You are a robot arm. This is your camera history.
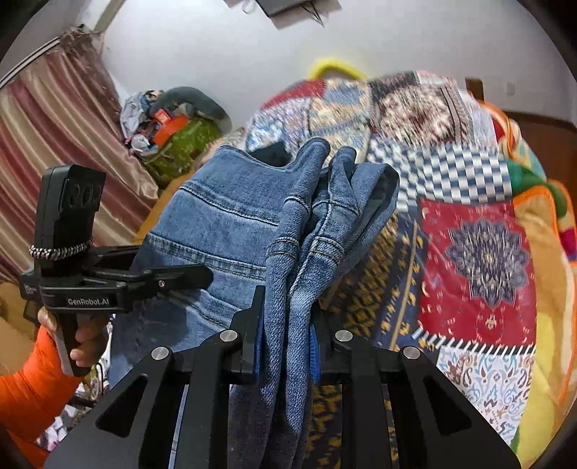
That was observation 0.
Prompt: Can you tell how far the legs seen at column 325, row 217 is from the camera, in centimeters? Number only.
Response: 11.9

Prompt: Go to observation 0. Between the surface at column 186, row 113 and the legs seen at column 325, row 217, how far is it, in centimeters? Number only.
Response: 173.2

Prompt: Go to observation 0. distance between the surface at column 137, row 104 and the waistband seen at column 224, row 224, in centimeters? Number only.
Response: 211.5

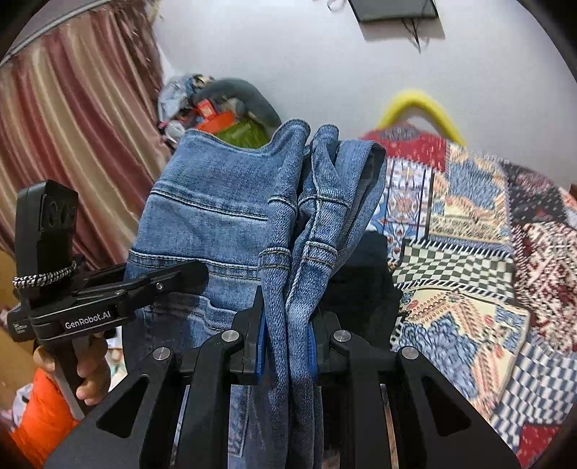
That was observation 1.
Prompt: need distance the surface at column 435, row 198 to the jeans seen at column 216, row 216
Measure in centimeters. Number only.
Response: 39.1

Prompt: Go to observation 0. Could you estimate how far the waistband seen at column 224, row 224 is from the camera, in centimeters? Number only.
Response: 17.7

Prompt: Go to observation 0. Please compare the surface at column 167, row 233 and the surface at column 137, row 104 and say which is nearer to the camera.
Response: surface at column 167, row 233

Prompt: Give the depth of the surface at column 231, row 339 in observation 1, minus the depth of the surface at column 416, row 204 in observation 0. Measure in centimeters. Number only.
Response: -18.1

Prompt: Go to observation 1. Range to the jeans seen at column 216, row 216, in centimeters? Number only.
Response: 15.3

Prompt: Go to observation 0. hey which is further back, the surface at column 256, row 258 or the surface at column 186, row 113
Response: surface at column 186, row 113

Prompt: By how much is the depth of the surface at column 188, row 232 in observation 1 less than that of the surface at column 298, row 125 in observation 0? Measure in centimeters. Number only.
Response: 40.0

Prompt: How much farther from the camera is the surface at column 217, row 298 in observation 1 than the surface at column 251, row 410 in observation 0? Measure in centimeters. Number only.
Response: 7.6

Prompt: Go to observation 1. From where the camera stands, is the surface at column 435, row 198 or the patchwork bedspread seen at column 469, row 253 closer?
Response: patchwork bedspread seen at column 469, row 253

